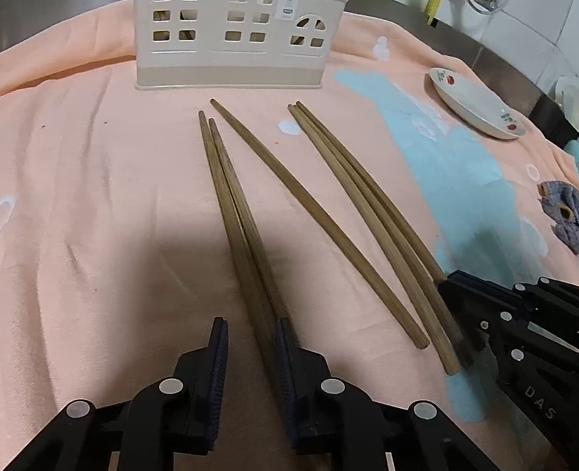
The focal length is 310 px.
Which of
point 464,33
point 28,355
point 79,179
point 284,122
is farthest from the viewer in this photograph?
point 464,33

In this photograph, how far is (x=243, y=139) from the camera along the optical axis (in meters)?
0.210

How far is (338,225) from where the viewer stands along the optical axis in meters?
0.177

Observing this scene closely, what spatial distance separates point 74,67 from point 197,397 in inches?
13.32

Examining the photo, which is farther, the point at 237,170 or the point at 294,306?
the point at 237,170

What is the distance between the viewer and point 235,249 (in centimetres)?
15.1

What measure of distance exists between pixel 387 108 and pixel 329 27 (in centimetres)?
11.4

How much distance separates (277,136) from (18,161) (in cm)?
19.7

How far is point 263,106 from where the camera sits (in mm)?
246

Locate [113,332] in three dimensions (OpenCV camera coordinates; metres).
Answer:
(-0.074, 0.041, 0.110)

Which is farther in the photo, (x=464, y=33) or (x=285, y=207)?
(x=464, y=33)

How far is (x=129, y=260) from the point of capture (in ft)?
0.434

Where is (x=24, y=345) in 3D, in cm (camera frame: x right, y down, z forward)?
(-11.6, 4.8, 9.1)

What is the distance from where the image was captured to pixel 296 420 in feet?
0.221

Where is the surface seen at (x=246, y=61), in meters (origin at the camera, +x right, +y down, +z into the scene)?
(-0.034, -0.159, 0.244)

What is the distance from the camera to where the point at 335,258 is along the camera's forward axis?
164 mm

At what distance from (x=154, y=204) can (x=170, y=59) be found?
0.153 m

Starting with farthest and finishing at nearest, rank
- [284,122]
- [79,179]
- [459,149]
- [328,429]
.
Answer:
[459,149] → [284,122] → [79,179] → [328,429]

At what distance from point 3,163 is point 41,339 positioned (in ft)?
0.487

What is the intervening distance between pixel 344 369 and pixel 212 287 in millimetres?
72

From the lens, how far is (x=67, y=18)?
20.2 cm

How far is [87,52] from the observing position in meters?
0.224
